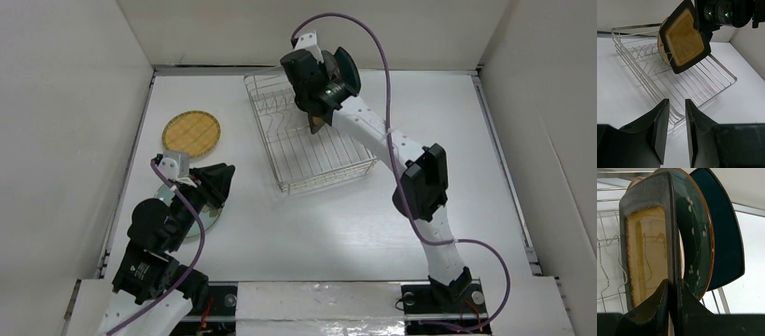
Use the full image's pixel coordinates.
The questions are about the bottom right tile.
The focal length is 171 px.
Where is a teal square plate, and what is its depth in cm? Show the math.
Position in the image: (723, 225)
Edges: (710, 169), (727, 283)
Size in pixels = √((727 - 710)² + (283 - 169)²) = 115 px
Actual size ≈ 15.9 cm
Distance = focal length · actual size / size in pixels = 171 · 15.9 / 115 = 23.6 cm
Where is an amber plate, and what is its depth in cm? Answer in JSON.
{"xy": [645, 255], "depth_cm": 21.3}
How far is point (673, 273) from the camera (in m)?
0.128
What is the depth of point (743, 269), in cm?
21.8
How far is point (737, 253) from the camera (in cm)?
22.0
